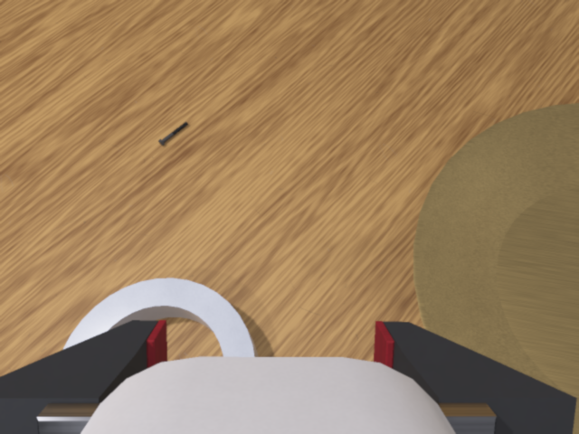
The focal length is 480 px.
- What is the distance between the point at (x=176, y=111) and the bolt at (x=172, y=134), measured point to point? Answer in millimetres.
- 24 millimeters.
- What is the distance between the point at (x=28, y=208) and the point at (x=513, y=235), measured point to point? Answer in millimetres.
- 326 millimeters.
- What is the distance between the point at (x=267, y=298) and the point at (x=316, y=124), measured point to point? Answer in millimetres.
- 137 millimeters.
